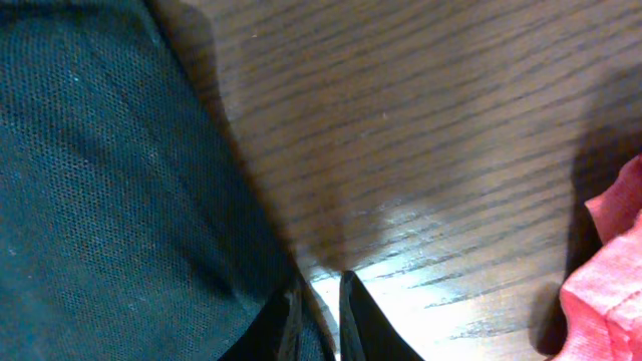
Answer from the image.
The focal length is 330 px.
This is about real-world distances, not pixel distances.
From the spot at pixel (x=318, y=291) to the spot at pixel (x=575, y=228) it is 7.8 centimetres.
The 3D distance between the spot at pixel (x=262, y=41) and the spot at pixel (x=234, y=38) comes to 0.7 centimetres.
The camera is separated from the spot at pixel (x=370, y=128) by 8.9 centimetres.
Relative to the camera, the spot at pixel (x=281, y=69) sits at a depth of 8.5 centimetres.
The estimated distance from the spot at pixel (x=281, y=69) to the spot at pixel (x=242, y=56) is 1.1 centimetres.
